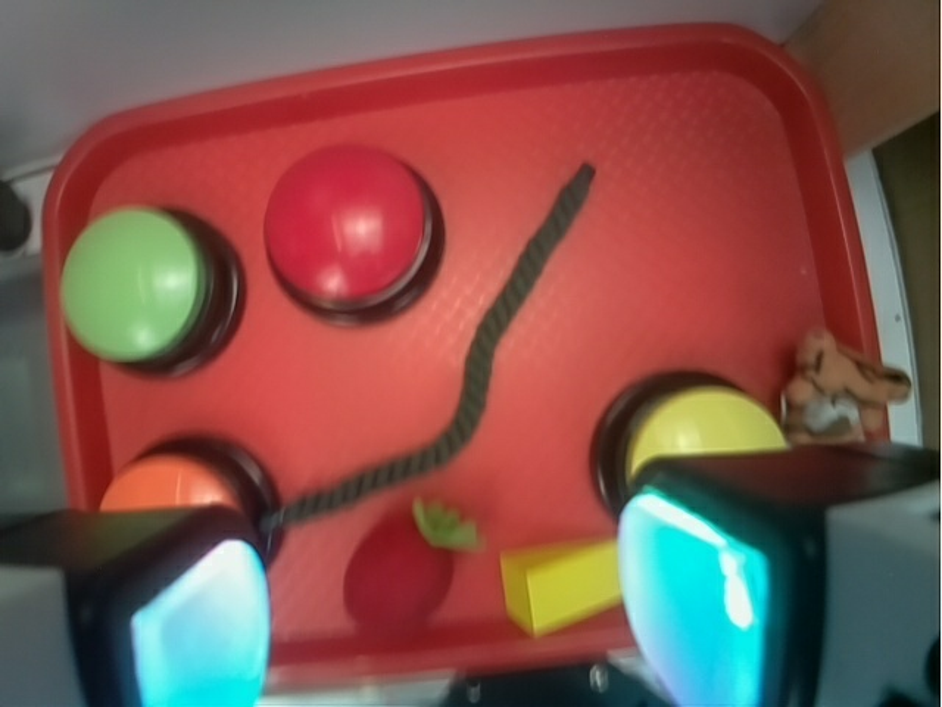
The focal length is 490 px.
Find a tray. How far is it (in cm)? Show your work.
Location: (711, 246)
Edges: (424, 56), (506, 667)
Span in the image = sqrt((506 - 424)**2 + (667 - 56)**2) = 616 px
Physical span ~ 30.2 cm
Distance from the camera = focal length * physical span / span in the image = 490 * 30.2 / 616 = 24.0 cm
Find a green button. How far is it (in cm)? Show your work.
Location: (133, 293)
Edges: (133, 209), (133, 360)
Span in the image = 360 - 209 = 151 px
Physical span ~ 7.0 cm
Distance from the camera = focal length * physical span / span in the image = 490 * 7.0 / 151 = 22.7 cm
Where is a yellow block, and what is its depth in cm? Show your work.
Location: (557, 585)
Edges: (557, 545), (567, 625)
Span in the image = sqrt((567 - 557)**2 + (625 - 545)**2) = 81 px
Physical span ~ 3.7 cm
Distance from the camera = focal length * physical span / span in the image = 490 * 3.7 / 81 = 22.4 cm
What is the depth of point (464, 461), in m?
0.237
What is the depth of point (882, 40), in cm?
18.2
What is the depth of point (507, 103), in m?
0.246
